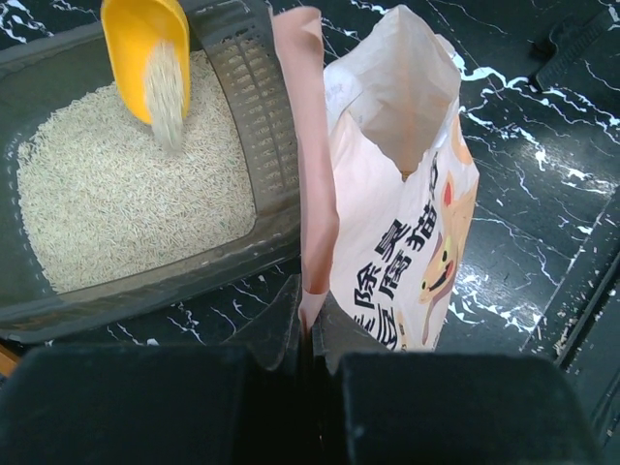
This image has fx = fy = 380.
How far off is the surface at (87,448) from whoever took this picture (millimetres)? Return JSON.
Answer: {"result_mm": 29}
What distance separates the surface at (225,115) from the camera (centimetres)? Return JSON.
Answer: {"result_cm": 38}
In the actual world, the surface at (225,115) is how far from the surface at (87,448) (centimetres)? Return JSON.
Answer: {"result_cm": 39}
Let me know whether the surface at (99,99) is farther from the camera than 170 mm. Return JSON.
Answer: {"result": true}
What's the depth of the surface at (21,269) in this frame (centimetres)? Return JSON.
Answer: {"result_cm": 39}
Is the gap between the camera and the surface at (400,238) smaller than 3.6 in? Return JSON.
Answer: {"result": false}
